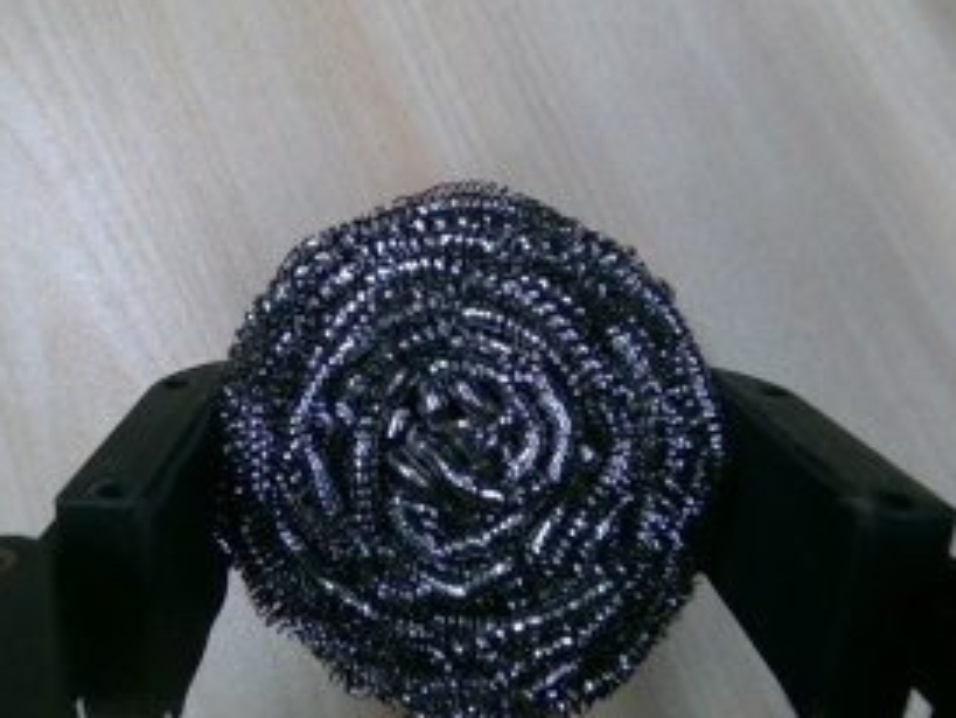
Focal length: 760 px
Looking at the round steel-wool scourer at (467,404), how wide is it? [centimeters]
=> 5.5 cm
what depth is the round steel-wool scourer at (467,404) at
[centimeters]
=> 7.8 cm
